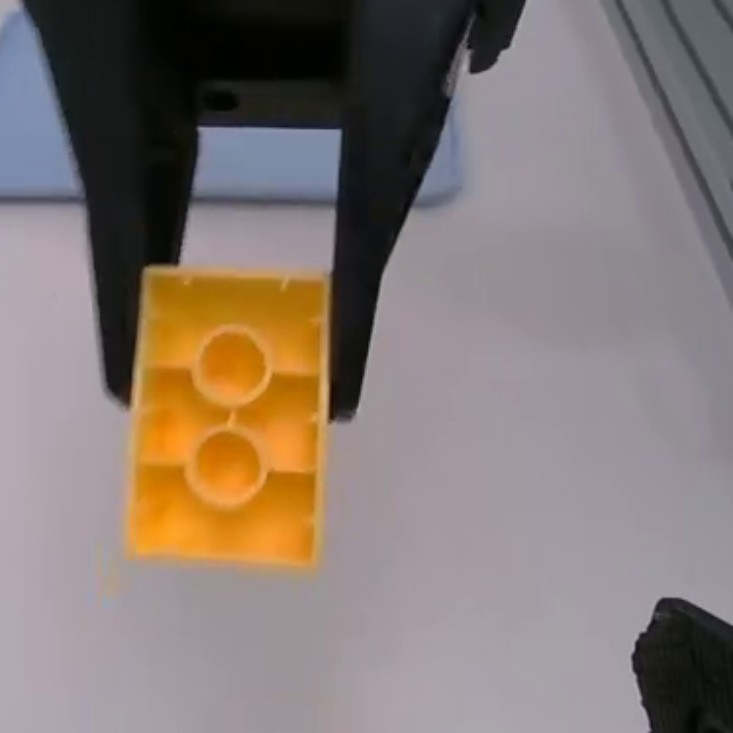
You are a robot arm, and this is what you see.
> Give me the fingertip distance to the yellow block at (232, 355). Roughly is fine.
It's 5 centimetres.
